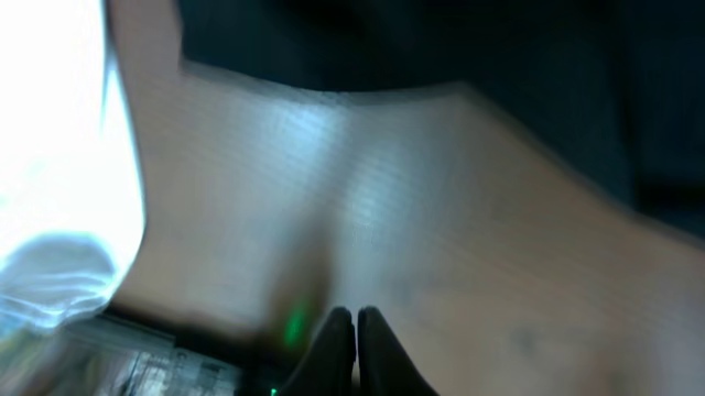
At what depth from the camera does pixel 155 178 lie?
21.8 cm

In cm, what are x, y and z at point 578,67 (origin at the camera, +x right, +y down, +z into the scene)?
(9.2, -5.4, 14.6)

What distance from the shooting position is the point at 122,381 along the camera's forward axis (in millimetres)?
348

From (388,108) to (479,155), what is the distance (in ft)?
0.17

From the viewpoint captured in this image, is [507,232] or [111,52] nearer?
[111,52]

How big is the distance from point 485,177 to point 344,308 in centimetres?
15.5

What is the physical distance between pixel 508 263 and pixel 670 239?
0.09 metres

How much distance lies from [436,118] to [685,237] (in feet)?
0.51

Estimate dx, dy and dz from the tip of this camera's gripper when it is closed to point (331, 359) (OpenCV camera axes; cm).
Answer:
(-0.3, -0.4, -3.0)

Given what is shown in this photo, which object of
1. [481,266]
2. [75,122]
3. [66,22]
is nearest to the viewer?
[66,22]

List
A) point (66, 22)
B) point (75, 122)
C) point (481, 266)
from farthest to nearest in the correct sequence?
point (481, 266) → point (75, 122) → point (66, 22)

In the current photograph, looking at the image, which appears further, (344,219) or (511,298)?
(511,298)

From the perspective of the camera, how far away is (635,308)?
23.5 centimetres

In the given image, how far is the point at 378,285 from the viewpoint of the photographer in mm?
256

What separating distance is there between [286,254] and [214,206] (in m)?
0.06

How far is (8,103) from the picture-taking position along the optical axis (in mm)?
184

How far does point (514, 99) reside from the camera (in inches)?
6.22

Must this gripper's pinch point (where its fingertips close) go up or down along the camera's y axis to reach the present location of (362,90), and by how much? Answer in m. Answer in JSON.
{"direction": "up", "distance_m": 0.083}

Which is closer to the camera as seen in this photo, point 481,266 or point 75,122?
point 75,122

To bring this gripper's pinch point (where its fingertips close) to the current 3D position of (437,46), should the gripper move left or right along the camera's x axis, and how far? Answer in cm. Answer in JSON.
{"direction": "right", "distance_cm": 3.5}

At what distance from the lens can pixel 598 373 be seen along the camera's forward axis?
0.29m

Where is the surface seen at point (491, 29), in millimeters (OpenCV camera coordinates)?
(54, -68, 142)

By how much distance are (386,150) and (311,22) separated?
0.07 meters

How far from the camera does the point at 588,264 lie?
0.22m

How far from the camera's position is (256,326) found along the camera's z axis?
317 mm

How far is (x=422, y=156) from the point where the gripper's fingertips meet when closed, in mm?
110

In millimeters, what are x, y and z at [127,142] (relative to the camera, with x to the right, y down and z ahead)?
(-129, -32, 201)
